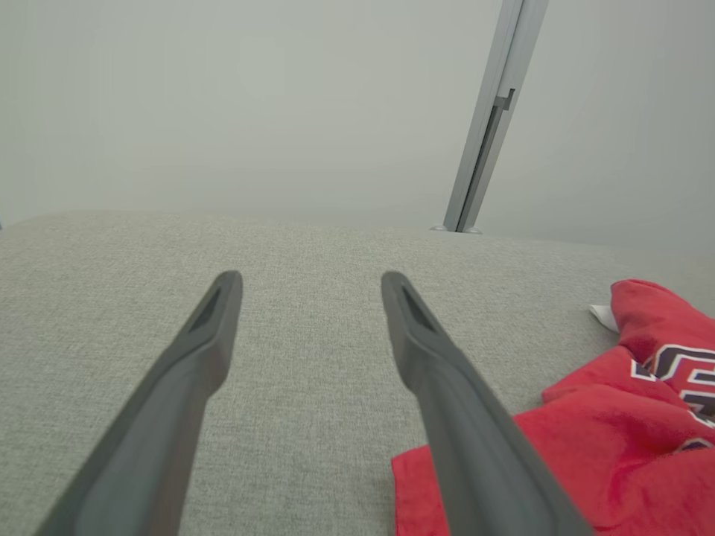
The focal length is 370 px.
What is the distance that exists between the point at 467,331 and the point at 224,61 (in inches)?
22.39

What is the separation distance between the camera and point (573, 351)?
27.0 centimetres

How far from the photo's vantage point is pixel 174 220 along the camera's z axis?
0.390 meters

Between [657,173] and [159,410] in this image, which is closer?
[159,410]

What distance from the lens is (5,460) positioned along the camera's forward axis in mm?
155

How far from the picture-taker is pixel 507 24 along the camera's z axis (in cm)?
56.8

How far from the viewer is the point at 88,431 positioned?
6.87 inches

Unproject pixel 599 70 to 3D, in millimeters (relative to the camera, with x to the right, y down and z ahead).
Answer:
(392, -322, 607)

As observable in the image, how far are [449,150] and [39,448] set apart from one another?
2.196 ft

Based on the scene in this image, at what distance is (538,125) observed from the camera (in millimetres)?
652

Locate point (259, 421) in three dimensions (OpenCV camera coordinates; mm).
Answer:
(-53, 83, 193)

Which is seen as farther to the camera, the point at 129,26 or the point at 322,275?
the point at 129,26

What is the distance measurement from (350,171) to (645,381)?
555mm

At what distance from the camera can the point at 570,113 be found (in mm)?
644

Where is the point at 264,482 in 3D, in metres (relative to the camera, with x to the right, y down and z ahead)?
(-0.044, 0.102, 0.169)

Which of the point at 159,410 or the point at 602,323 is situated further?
the point at 602,323

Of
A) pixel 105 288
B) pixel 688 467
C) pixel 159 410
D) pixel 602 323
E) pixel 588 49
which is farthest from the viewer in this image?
pixel 588 49

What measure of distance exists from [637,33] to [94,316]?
0.819 meters

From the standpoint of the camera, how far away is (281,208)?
710 mm

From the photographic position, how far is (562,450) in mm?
166

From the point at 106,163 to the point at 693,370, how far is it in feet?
2.740

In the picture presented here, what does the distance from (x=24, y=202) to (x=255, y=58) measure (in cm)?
58.1

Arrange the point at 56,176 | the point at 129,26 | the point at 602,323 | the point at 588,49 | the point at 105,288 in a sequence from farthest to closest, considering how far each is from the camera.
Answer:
the point at 56,176, the point at 588,49, the point at 129,26, the point at 602,323, the point at 105,288
